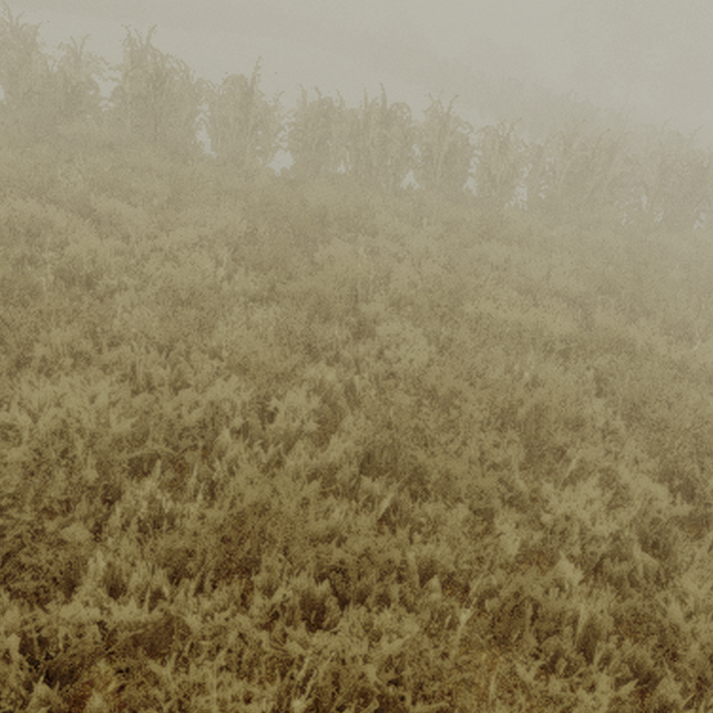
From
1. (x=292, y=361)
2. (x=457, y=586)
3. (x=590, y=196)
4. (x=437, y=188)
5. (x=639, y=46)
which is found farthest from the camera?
(x=639, y=46)

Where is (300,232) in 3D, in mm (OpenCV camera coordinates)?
(-656, -1566, 7586)

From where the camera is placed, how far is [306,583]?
351cm

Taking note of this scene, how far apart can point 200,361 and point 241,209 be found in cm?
366

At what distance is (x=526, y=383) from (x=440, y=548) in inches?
95.5

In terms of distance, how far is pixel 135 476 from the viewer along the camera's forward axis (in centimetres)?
409

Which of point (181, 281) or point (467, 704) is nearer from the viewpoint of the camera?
point (467, 704)

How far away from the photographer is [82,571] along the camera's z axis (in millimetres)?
3417

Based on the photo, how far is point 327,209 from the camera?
8.66m

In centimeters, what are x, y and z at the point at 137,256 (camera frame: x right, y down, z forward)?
(-222, -108, 670)

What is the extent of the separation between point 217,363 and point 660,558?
3.56 m

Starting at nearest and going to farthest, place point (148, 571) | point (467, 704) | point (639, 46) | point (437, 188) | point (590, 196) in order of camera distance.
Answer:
1. point (467, 704)
2. point (148, 571)
3. point (437, 188)
4. point (590, 196)
5. point (639, 46)

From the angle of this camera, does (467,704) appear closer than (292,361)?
Yes

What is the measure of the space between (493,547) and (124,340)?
3369 mm

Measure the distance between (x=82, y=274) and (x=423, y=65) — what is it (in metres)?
28.9

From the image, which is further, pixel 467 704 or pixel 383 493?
pixel 383 493

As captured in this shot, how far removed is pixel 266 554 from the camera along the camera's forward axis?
12.0ft

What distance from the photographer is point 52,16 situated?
28.2 metres

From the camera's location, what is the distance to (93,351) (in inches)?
190

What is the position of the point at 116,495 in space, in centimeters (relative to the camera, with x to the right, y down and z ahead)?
(-144, 82, 420)

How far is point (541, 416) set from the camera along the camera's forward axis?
16.4 ft
